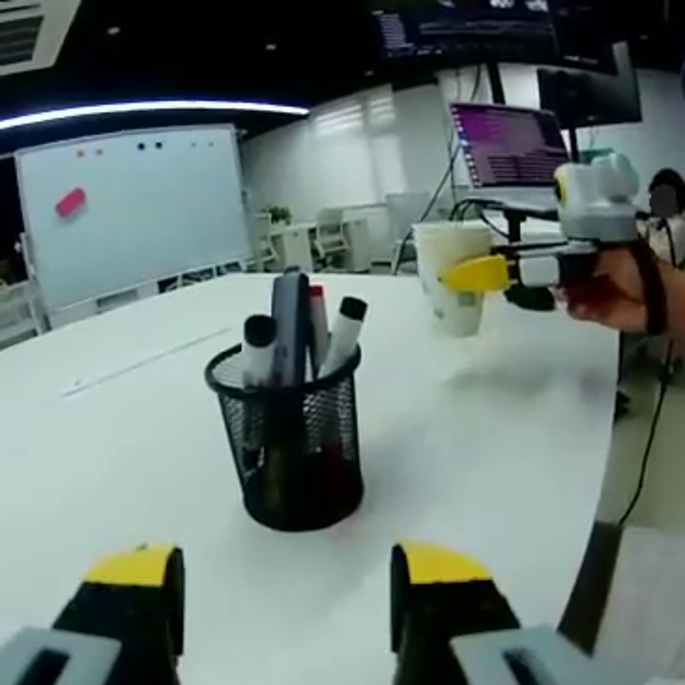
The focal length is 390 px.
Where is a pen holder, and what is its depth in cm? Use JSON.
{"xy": [294, 435], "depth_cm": 19.6}
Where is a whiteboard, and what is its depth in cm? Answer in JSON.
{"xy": [161, 212], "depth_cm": 135.7}
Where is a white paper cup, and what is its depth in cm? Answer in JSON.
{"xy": [448, 244], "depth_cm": 29.7}
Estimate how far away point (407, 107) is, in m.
4.099
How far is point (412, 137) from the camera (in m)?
4.214
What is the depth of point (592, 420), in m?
0.253
